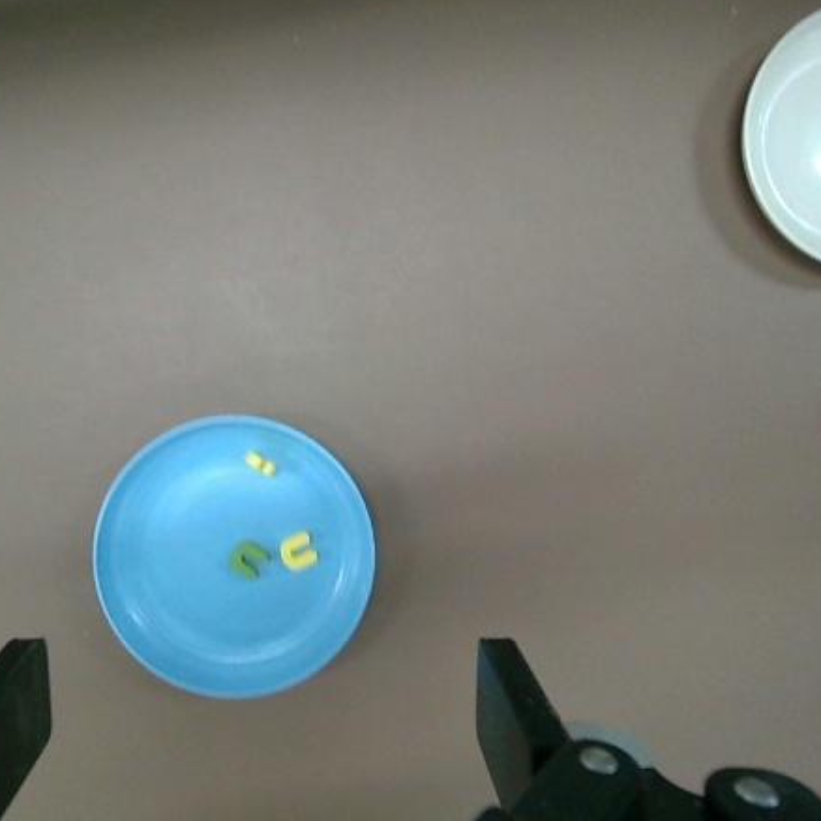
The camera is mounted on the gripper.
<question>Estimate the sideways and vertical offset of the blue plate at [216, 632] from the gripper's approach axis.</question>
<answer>5.9 cm left / 15.4 cm down.</answer>
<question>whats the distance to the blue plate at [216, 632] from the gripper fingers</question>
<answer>Roughly 38.9 cm.</answer>
